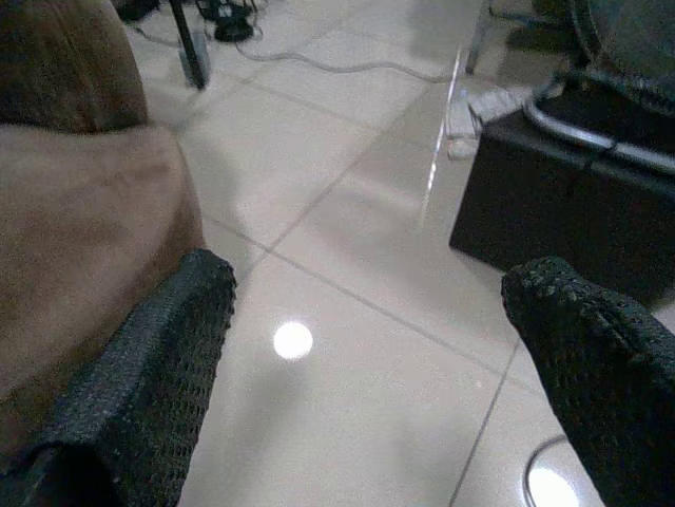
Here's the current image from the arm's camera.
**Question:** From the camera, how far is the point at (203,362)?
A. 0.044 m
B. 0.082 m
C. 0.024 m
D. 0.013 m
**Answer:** B.

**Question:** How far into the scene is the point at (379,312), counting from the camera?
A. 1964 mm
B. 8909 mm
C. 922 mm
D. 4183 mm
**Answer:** C.

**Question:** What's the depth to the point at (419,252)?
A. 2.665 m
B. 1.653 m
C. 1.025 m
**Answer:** C.

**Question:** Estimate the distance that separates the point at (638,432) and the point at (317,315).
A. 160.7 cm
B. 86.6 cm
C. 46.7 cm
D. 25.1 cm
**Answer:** B.

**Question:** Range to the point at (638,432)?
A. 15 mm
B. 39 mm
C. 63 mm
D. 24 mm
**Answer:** C.

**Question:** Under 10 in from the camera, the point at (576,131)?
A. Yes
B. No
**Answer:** B.

